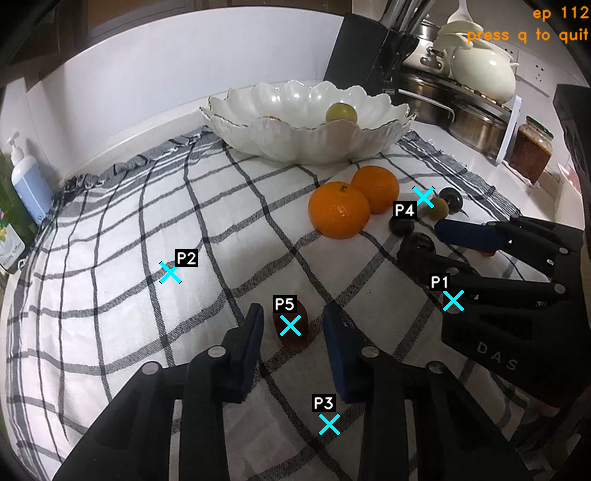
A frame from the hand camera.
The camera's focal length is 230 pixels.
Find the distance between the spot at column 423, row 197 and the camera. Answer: The z-distance from the camera to the spot at column 423, row 197 is 214 millimeters.
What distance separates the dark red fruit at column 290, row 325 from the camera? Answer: Looking through the camera, the dark red fruit at column 290, row 325 is about 120 millimeters away.
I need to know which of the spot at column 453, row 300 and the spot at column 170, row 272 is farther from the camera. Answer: As for the spot at column 453, row 300 and the spot at column 170, row 272, the farther away is the spot at column 170, row 272.
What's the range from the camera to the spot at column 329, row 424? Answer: Looking through the camera, the spot at column 329, row 424 is about 93 millimeters away.
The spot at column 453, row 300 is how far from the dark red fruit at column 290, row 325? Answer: From the dark red fruit at column 290, row 325 to the spot at column 453, row 300 it is 85 millimeters.
